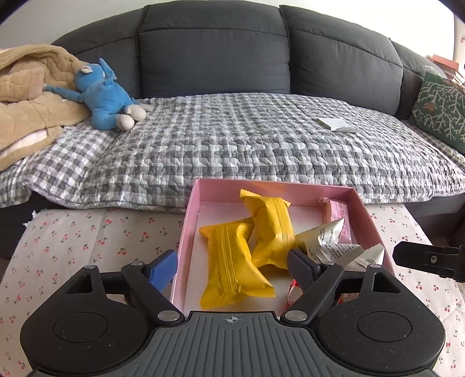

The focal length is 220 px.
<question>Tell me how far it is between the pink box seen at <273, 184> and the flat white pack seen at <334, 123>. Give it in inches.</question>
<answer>10.8</answer>
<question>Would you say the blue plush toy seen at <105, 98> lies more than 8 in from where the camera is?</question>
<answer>Yes</answer>
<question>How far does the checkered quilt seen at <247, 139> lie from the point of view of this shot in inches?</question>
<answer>15.4</answer>
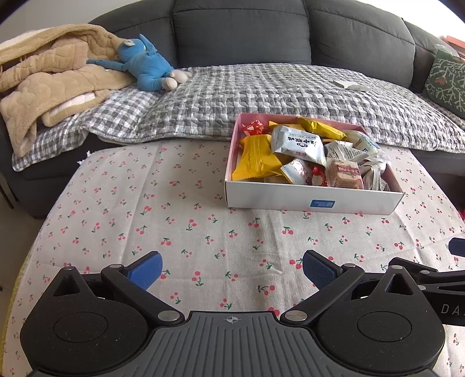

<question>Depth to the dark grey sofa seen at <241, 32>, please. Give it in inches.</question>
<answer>26.4</answer>
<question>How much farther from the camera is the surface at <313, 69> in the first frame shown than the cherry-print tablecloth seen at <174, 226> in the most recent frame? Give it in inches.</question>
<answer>15.7</answer>
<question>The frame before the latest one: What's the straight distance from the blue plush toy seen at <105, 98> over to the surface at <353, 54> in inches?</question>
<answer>36.8</answer>
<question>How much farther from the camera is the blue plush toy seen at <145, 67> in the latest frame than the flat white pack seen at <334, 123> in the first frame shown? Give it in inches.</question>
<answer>5.2</answer>
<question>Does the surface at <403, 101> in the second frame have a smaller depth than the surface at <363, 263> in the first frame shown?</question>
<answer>No</answer>
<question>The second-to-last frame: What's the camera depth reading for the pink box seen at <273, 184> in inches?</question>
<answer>12.4</answer>
